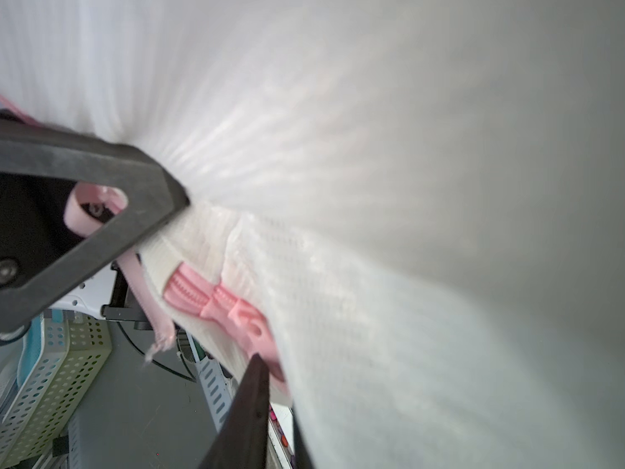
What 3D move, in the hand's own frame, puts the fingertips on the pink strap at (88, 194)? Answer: Left 2.5 in, up 2.0 in, forward 0.8 in
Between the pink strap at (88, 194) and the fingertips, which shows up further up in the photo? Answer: The pink strap at (88, 194)
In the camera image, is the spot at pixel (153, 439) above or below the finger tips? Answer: Below
